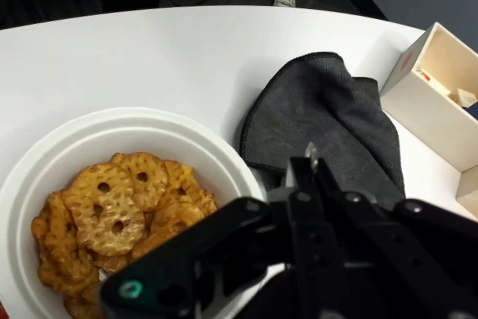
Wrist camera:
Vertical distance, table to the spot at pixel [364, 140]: 4.0 centimetres
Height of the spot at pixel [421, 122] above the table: 1.9 centimetres
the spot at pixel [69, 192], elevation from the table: 3.9 centimetres
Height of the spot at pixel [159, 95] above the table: 0.0 centimetres
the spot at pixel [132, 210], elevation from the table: 3.7 centimetres
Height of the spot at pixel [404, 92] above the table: 3.5 centimetres
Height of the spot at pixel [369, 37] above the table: 0.0 centimetres
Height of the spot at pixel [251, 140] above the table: 2.6 centimetres
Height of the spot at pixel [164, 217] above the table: 4.2 centimetres
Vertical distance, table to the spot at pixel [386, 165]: 4.2 centimetres
